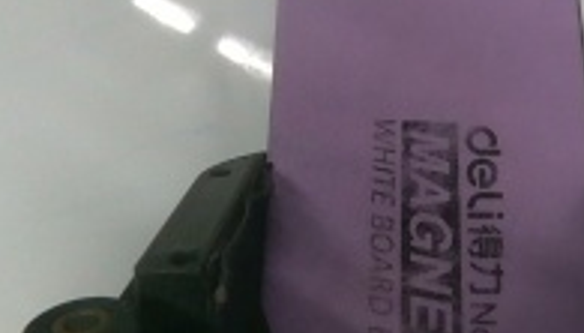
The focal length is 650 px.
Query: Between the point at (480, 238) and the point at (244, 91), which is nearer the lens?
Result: The point at (480, 238).
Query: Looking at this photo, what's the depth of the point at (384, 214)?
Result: 82mm.
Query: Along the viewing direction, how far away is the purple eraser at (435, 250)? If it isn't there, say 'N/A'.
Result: 80mm.
